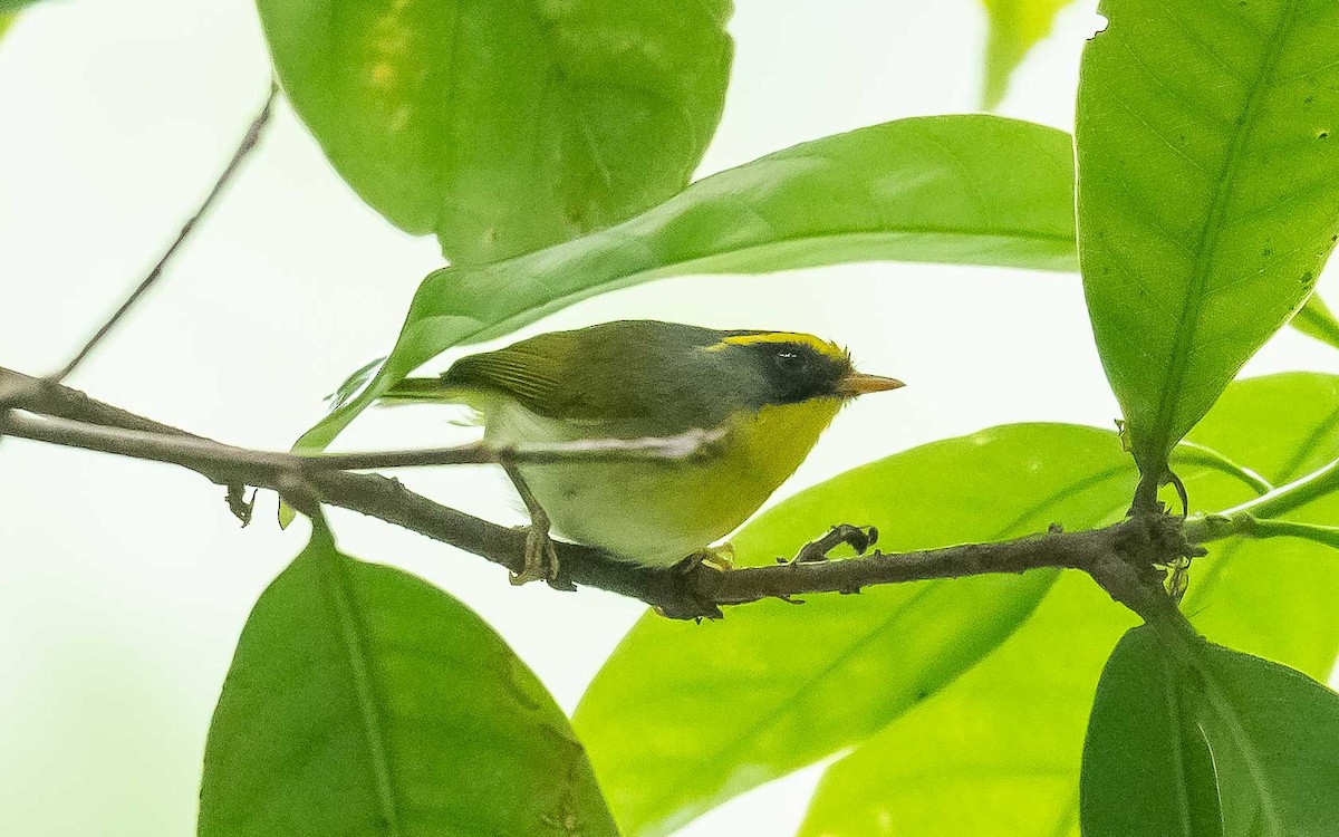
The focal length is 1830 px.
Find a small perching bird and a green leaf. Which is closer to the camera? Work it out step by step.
Small perching bird: at (648, 404), depth ~ 38.6 cm
Green leaf: at (779, 228), depth ~ 28.7 cm
Comparison: 28.7 < 38.6
Closer to the camera: green leaf
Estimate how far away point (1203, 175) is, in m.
0.269
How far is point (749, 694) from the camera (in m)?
0.335
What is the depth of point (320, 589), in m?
0.294
